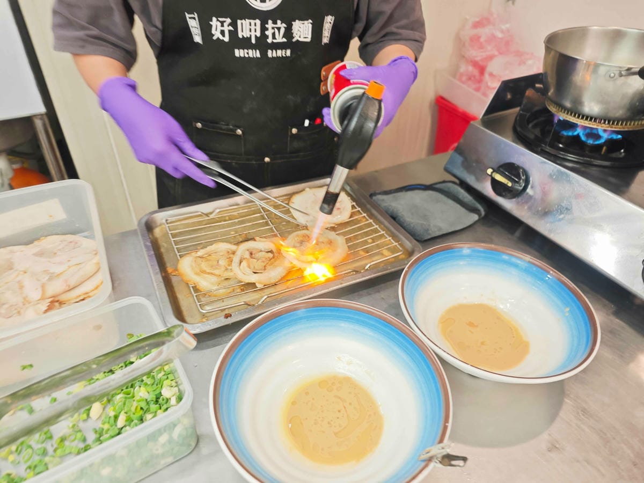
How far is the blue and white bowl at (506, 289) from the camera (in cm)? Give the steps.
Opposite edges: (398, 289), (600, 339)
Real span ~ 25.6 cm
Apparent span = sqrt((600 - 398)**2 + (339 - 289)**2) = 208 px
Focal length ~ 430 px
Distance from the camera = focal length * real span / apparent span = 430 * 25.6 / 208 = 52.9 cm
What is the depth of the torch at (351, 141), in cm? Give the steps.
Opposite edges: (376, 82), (327, 215)
Real span ~ 18.0 cm
Apparent span = sqrt((376 - 327)**2 + (215 - 82)**2) = 142 px
Distance from the camera = focal length * real span / apparent span = 430 * 18.0 / 142 = 54.5 cm
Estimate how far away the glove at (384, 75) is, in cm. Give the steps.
Opposite edges: (325, 123), (414, 61)
Real span ~ 15.7 cm
Apparent span = sqrt((414 - 325)**2 + (123 - 61)**2) = 108 px
Distance from the camera = focal length * real span / apparent span = 430 * 15.7 / 108 = 62.5 cm
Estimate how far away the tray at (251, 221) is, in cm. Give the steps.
Opposite edges: (163, 316), (411, 237)
Real span ~ 38.2 cm
Apparent span = sqrt((411 - 163)**2 + (316 - 237)**2) = 260 px
Distance from the camera = focal length * real span / apparent span = 430 * 38.2 / 260 = 63.2 cm
